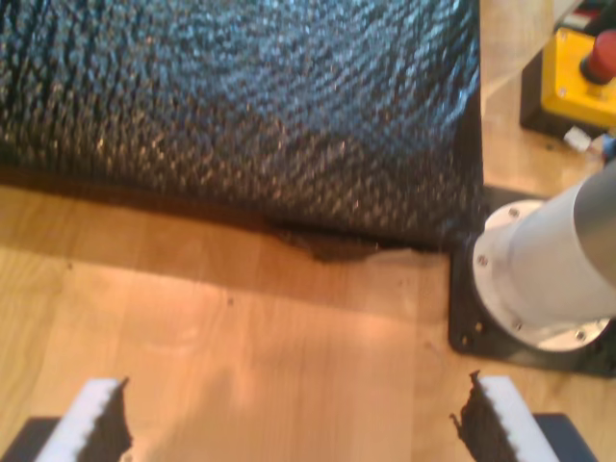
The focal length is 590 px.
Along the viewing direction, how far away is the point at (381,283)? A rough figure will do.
45 cm
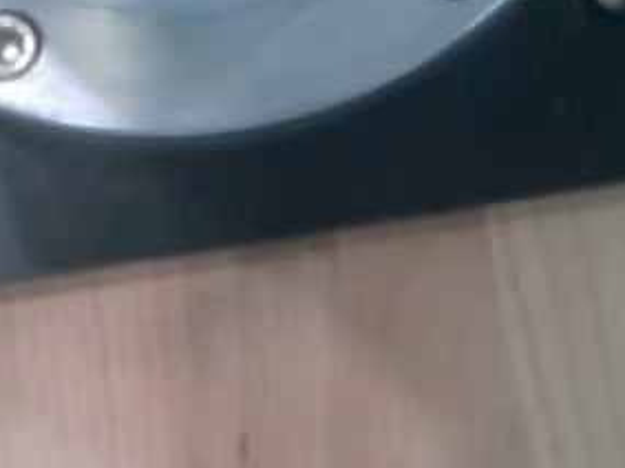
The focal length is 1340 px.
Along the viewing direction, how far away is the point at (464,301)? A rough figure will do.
17 cm
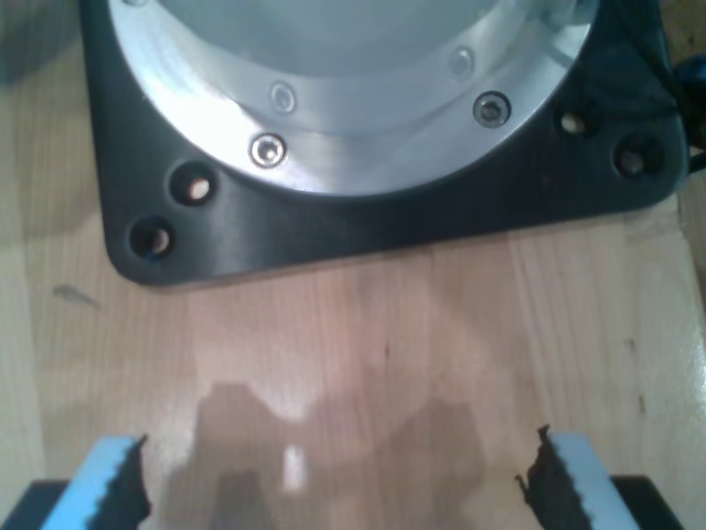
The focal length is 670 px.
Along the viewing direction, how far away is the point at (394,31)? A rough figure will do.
9 cm
